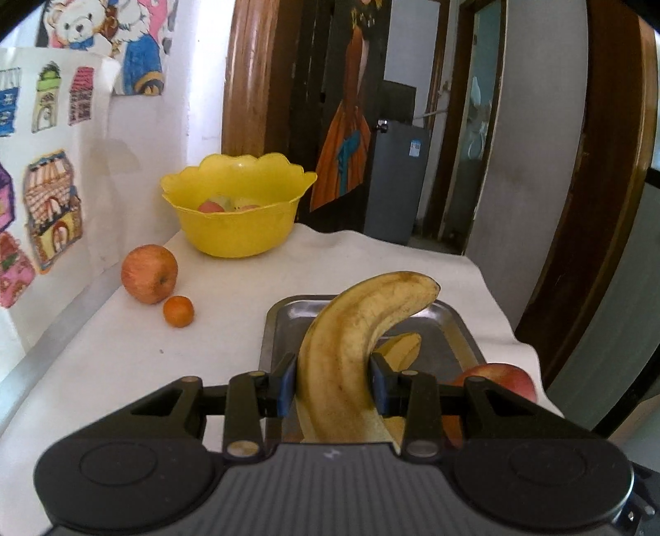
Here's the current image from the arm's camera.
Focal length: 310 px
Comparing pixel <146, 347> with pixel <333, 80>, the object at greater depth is pixel <333, 80>.
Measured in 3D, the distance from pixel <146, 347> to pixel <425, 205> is 2.383 m.
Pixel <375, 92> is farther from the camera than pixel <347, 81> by 0.307 m.
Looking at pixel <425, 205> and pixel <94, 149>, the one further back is pixel <425, 205>.
